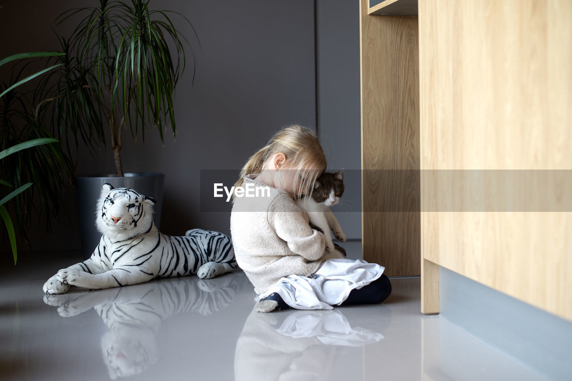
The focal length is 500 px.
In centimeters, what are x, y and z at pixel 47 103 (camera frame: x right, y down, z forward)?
(-121, -44, 251)

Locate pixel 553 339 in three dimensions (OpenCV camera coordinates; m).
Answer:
(0.57, 0.32, 1.06)

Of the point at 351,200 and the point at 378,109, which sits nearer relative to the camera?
the point at 378,109

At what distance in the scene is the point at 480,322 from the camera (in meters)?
1.33

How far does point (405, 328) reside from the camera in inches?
55.6

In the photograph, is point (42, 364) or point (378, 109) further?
point (378, 109)

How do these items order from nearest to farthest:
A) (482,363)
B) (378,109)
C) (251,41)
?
(482,363), (378,109), (251,41)

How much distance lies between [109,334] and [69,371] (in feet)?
0.80

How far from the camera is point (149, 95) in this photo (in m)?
2.27

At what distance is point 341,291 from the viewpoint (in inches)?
63.6

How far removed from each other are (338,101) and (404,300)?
1.58 meters

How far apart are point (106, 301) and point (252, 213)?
610 mm

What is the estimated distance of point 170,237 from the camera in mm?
2186

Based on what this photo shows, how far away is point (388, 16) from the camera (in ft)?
6.32

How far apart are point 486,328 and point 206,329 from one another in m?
0.77

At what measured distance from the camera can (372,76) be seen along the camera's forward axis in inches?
75.5

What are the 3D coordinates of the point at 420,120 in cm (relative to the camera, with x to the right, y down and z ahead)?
(41, -21, 152)

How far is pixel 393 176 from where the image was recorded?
1.96 m

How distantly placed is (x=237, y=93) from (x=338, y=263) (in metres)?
1.58

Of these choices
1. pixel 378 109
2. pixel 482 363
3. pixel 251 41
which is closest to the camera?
pixel 482 363

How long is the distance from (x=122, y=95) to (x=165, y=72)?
2.14 feet

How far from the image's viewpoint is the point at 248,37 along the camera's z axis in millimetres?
2918

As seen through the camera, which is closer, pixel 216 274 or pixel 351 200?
pixel 216 274
